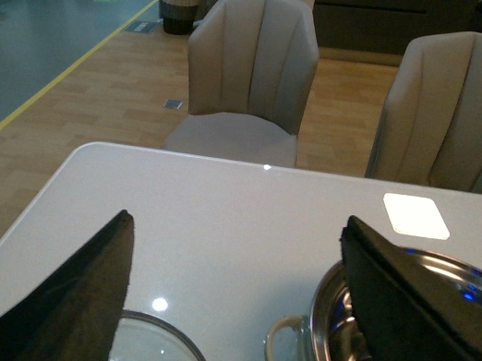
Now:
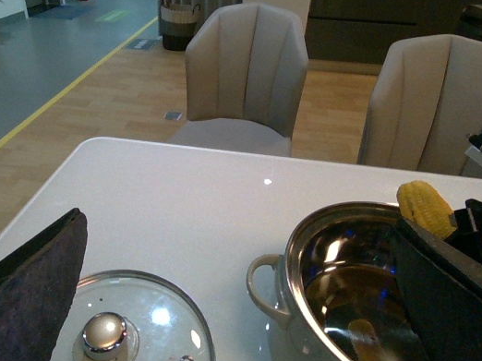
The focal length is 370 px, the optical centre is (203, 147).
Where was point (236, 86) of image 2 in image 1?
[241, 79]
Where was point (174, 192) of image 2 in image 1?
[176, 209]
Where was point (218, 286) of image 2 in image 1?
[226, 328]
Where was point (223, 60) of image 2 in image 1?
[228, 52]
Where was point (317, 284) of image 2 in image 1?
[337, 339]
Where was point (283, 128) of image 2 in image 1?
[290, 125]
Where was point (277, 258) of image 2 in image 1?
[300, 321]
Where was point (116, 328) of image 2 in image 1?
out of view
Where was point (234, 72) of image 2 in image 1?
[240, 65]
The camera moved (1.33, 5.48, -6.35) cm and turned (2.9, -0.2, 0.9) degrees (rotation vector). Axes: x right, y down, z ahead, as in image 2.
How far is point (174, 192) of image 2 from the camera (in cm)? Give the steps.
Match in image 1: (176, 209)
Lens distortion: small
With the camera's turn undone = (176, 209) rotated by (-2.9, 0.2, -0.9) degrees = (178, 229)
Parallax in y = 229 - 192 = 37 px
Pixels from centre = 229 - 147 = 82 px
Depth = (focal length * move down - pixels from centre * move ahead) / parallax = (370 * 5.48 - 82 * (-6.35)) / 37 = (2027.6 - (-520.7)) / 37 = 2548.3 / 37 = 68.9 cm
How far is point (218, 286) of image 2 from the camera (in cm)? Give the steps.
Match in image 1: (226, 328)
Lens distortion: small
With the camera's turn undone = (226, 328) rotated by (-2.9, 0.2, -0.9) degrees = (231, 351)
Parallax in y = 351 - 286 = 65 px
Pixels from centre = 351 - 147 = 204 px
Depth = (focal length * move down - pixels from centre * move ahead) / parallax = (370 * 5.48 - 204 * (-6.35)) / 65 = (2027.6 - (-1295.4)) / 65 = 3323 / 65 = 51.1 cm
